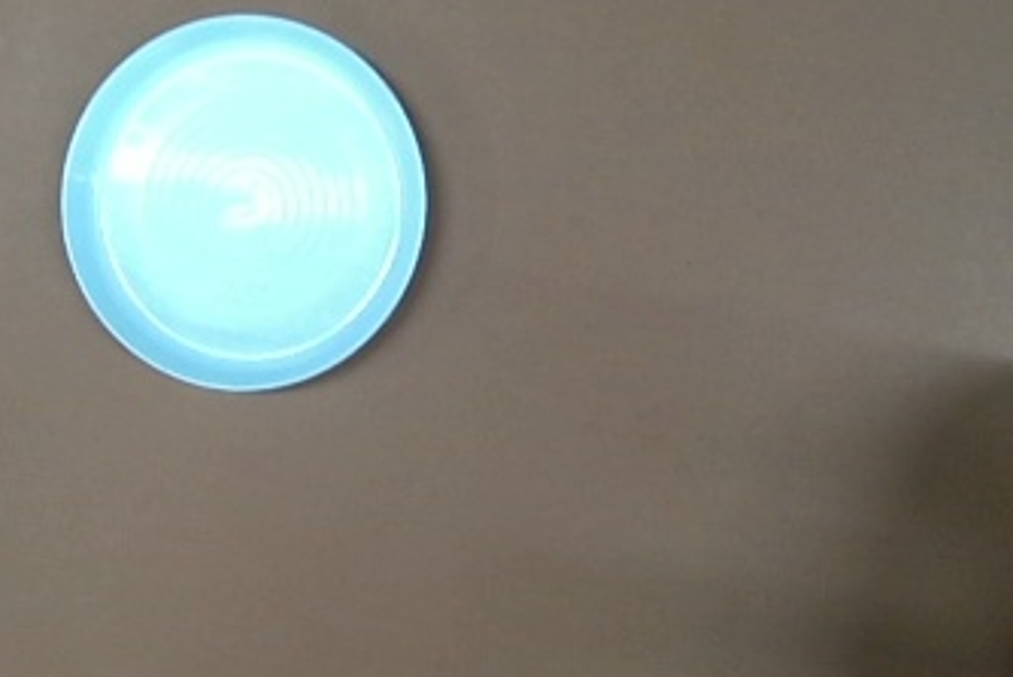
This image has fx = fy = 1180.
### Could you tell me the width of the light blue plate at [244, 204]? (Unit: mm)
about 184mm

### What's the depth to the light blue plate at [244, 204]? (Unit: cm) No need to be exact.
about 59cm

